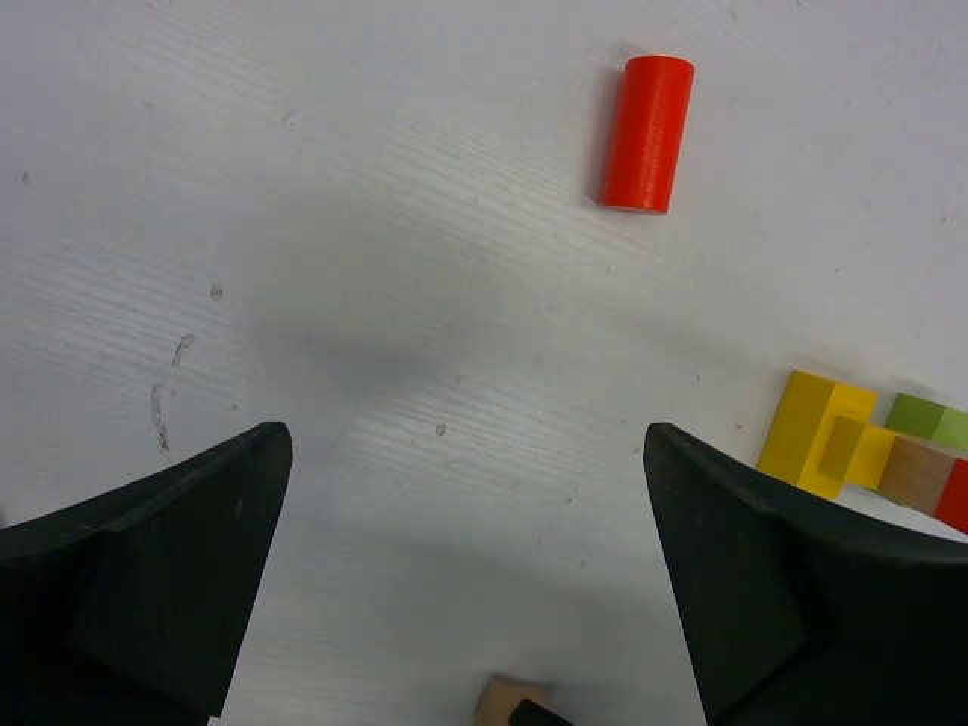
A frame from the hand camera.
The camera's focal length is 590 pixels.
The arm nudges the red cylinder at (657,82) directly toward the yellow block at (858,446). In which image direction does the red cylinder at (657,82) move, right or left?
Right.
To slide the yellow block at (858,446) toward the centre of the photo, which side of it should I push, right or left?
Right.
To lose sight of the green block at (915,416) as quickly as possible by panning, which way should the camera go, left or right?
Left.
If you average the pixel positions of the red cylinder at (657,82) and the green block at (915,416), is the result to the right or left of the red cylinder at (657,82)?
Right.
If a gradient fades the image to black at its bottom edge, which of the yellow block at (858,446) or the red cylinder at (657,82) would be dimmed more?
The yellow block.
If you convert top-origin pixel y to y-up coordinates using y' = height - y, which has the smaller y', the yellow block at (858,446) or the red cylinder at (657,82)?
The yellow block.
